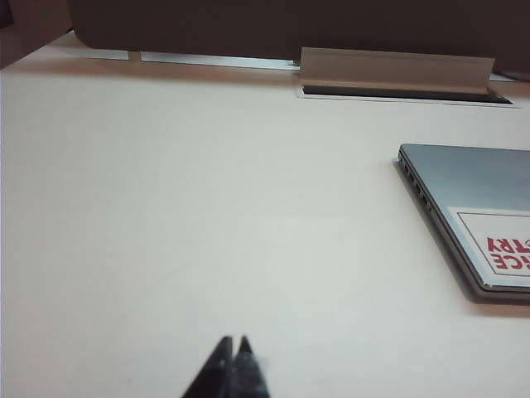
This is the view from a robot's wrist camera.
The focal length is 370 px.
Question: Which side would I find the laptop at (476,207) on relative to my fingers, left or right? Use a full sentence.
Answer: Measured against the claw, the laptop at (476,207) lies right.

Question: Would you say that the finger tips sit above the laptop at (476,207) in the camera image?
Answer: No.

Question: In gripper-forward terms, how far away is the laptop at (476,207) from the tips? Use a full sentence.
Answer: Looking down the gripper's axis, the fingertips are behind the laptop at (476,207) by 25 cm.

